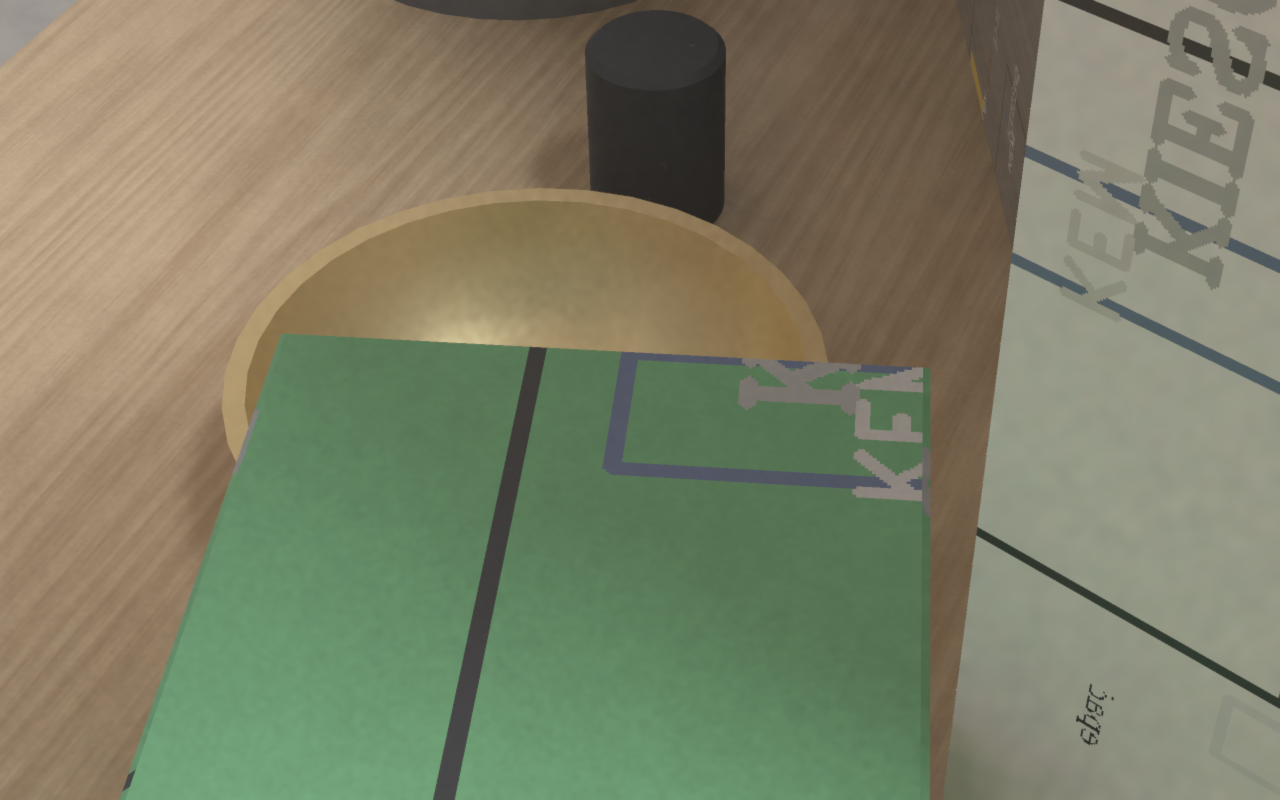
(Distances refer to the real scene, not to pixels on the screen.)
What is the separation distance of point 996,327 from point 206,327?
12.2 cm

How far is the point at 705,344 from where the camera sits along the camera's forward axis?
1.008 ft

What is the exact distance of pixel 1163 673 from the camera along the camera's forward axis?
15.4 cm

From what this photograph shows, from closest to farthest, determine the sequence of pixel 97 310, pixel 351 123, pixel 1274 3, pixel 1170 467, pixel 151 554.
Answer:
pixel 1274 3 < pixel 1170 467 < pixel 151 554 < pixel 97 310 < pixel 351 123

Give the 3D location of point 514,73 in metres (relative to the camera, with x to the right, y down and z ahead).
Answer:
(-0.022, -0.058, 0.380)

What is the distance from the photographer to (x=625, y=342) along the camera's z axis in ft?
1.03

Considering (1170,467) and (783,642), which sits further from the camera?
(783,642)

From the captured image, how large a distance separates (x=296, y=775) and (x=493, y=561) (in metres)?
0.03

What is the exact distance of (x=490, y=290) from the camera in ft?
1.04

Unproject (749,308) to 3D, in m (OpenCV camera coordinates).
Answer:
(0.016, -0.013, 0.302)

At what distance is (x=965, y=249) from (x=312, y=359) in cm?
16.0

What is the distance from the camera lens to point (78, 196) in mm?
356

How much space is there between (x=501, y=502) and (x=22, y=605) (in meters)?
0.12

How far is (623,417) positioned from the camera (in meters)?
0.20

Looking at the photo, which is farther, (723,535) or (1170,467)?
(723,535)

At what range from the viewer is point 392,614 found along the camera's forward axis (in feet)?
0.60

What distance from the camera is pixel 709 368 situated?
20.4 centimetres
